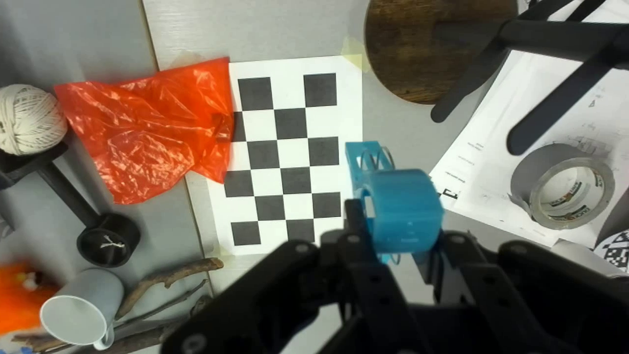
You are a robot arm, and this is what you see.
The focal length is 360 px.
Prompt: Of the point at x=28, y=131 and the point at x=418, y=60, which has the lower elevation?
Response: point at x=418, y=60

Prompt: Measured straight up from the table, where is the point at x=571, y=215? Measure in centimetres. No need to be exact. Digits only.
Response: 4

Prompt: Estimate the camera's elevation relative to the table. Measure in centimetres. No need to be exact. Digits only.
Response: 45

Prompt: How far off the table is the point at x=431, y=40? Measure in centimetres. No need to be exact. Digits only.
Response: 2

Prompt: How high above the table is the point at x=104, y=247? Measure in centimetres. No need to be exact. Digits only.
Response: 3

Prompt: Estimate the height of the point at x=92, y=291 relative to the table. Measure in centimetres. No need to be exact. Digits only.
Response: 5

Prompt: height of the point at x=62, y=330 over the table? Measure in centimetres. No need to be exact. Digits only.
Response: 6

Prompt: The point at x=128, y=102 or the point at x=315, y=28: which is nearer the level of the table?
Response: point at x=315, y=28

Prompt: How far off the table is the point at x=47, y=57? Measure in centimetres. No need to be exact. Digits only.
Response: 0

